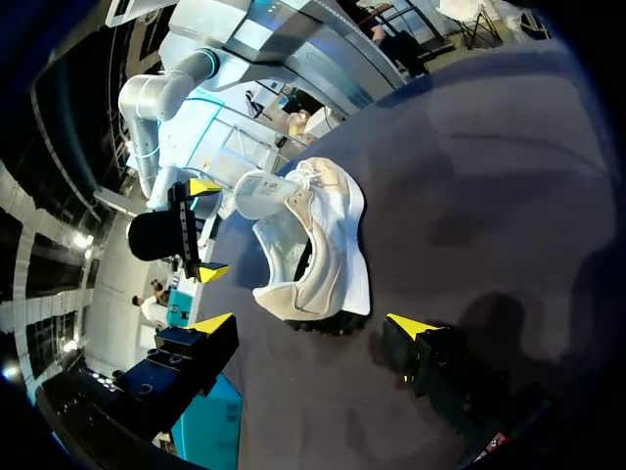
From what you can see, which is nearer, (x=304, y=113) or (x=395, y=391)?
(x=395, y=391)

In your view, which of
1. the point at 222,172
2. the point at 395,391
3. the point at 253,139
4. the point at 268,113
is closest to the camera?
the point at 395,391

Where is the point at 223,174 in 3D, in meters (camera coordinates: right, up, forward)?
(-1.638, 1.209, 3.486)

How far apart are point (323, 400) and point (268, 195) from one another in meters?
0.28

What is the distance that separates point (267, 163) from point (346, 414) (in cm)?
343.2

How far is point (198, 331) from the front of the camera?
0.236ft

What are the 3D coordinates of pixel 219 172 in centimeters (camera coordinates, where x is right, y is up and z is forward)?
(-169.4, 123.4, 342.0)

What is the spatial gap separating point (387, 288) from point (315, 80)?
741mm

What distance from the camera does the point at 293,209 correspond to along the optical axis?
0.720 ft

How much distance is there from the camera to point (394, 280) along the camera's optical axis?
0.21 meters

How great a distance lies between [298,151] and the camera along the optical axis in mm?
2691

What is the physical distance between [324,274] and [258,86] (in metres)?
3.26

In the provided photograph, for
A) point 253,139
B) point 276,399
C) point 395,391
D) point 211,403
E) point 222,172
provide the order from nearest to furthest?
1. point 395,391
2. point 276,399
3. point 211,403
4. point 253,139
5. point 222,172

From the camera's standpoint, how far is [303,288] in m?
0.19

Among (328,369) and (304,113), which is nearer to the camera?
(328,369)

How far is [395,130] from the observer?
0.29 m

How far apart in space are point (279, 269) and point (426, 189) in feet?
0.68

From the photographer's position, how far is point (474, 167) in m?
0.17

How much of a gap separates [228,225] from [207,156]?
9.811 feet

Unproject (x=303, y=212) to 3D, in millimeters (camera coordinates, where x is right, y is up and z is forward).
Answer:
(-8, 28, 220)

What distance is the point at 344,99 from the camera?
0.63m

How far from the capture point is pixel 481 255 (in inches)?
5.70

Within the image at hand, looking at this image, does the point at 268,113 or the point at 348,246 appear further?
the point at 268,113
